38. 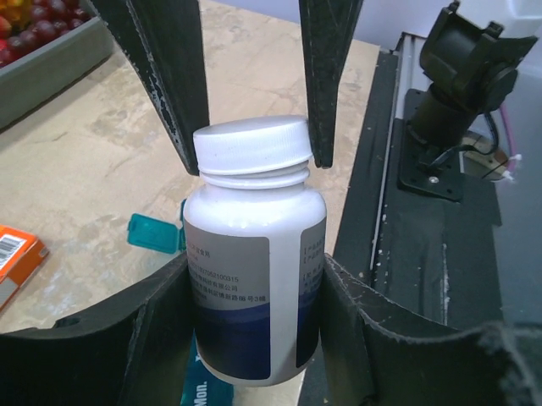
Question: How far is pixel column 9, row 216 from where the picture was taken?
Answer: 0.287 metres

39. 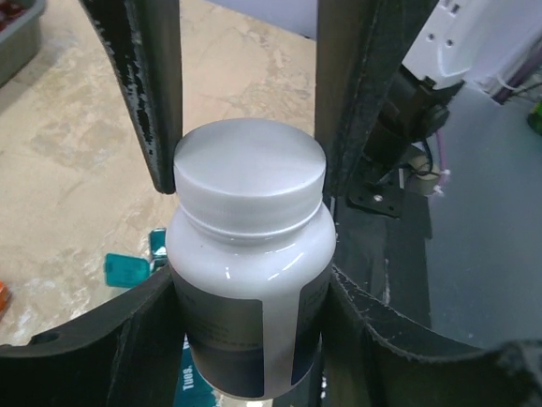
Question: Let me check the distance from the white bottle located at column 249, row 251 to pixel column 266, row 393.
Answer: 0.063 metres

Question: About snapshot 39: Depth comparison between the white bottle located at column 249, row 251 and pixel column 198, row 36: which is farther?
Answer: Pixel column 198, row 36

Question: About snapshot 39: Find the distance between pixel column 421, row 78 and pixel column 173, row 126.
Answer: 0.331 metres

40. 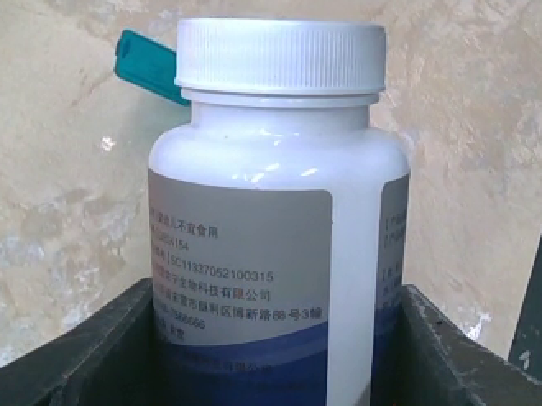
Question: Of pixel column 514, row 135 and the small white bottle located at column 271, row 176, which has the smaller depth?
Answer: The small white bottle located at column 271, row 176

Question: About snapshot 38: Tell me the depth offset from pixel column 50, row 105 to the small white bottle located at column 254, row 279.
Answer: -0.276 metres

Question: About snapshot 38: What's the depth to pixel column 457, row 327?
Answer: 0.268 metres

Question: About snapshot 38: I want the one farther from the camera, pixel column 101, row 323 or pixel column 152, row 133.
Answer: Pixel column 152, row 133

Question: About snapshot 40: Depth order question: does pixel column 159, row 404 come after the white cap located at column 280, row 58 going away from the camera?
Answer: Yes

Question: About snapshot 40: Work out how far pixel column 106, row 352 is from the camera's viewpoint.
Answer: 0.105 metres

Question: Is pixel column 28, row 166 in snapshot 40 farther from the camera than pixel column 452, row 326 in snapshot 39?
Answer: No

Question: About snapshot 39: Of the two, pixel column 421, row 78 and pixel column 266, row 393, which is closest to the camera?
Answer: Pixel column 266, row 393

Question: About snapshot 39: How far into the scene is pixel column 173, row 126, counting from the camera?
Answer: 0.088 metres

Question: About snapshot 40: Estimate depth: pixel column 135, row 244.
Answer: 0.288 metres

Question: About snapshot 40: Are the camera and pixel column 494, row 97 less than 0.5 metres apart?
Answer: Yes

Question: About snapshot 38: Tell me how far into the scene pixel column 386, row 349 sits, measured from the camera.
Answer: 0.056 metres

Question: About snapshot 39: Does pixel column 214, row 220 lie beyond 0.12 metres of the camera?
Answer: No

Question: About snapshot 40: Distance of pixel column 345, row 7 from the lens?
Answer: 0.370 metres

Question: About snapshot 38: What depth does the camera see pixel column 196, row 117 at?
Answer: 0.117 metres

